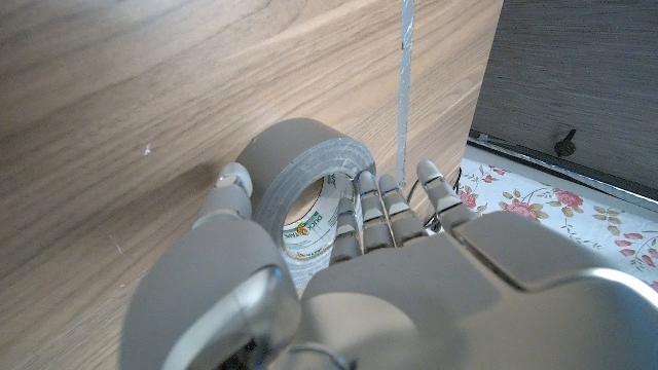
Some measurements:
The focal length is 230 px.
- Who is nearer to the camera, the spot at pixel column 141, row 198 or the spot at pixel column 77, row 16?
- Out of the spot at pixel column 141, row 198 and the spot at pixel column 77, row 16, closest to the camera is the spot at pixel column 77, row 16.
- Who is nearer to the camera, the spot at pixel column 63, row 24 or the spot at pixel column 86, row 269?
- Out of the spot at pixel column 63, row 24 and the spot at pixel column 86, row 269, closest to the camera is the spot at pixel column 63, row 24.
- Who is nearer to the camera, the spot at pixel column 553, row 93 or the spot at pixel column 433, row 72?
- Out of the spot at pixel column 553, row 93 and the spot at pixel column 433, row 72, closest to the camera is the spot at pixel column 433, row 72.
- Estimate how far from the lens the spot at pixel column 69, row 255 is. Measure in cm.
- Along the camera's viewing axis, the spot at pixel column 69, row 255 is 13.6 cm out.
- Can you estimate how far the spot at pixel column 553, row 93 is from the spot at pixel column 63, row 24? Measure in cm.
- Straight-line distance, the spot at pixel column 63, row 24 to the spot at pixel column 553, row 93: 186.7 cm.
